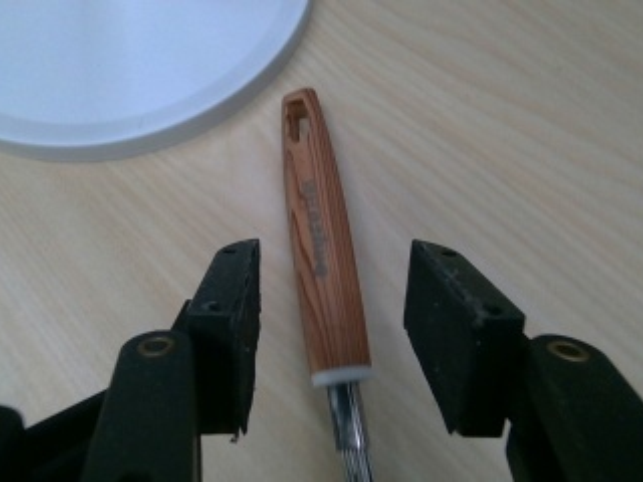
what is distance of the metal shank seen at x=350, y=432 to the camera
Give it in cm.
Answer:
14.7 centimeters.
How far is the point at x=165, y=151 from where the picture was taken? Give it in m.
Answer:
0.187 meters.
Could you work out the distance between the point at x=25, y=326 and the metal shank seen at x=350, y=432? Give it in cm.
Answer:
12.7 centimeters.
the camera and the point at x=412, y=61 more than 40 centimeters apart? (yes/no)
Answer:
No.
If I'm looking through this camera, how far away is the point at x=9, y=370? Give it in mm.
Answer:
152 millimeters.
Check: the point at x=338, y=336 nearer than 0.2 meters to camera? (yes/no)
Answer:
Yes.
